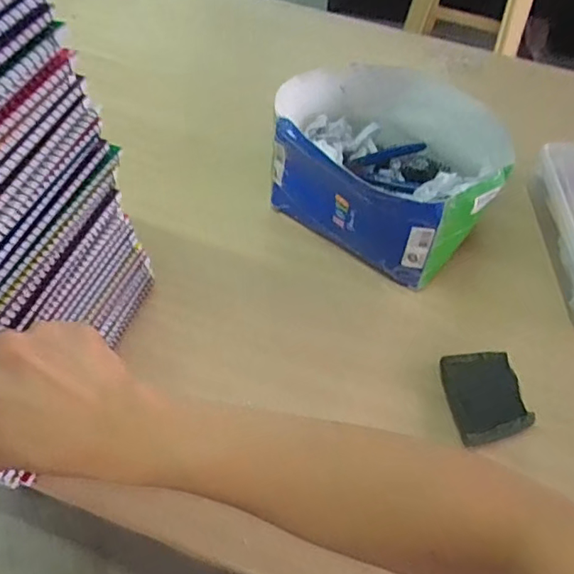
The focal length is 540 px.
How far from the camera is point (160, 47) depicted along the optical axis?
93.5 centimetres

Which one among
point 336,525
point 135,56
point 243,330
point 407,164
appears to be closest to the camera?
point 336,525

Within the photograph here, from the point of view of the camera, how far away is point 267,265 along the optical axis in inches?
26.42

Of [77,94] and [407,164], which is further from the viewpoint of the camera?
[407,164]

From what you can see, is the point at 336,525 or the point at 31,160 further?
the point at 31,160

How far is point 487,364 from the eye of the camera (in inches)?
22.50

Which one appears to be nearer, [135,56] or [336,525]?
[336,525]

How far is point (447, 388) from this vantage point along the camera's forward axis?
1.887 feet

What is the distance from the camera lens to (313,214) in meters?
0.651

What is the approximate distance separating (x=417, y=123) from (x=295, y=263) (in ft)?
0.771

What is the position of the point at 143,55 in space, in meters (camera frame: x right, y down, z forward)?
(-0.241, -0.389, 0.915)

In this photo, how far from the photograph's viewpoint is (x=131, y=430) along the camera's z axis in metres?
0.269

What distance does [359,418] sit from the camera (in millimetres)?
564

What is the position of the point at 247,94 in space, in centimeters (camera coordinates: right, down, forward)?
(-6.2, -30.5, 86.1)

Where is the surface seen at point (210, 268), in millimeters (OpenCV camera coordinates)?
(-93, -22, 666)

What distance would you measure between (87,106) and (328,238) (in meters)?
0.344

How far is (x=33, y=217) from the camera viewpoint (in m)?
0.382

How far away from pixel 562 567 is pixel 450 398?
345mm

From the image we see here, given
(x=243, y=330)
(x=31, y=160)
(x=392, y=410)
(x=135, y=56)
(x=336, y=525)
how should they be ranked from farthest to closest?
(x=135, y=56) > (x=243, y=330) > (x=392, y=410) > (x=31, y=160) > (x=336, y=525)

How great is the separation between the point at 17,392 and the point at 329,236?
44.9 centimetres

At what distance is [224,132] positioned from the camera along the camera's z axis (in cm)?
80.4

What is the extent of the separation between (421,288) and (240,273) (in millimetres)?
219

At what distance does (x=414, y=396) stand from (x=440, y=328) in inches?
3.80
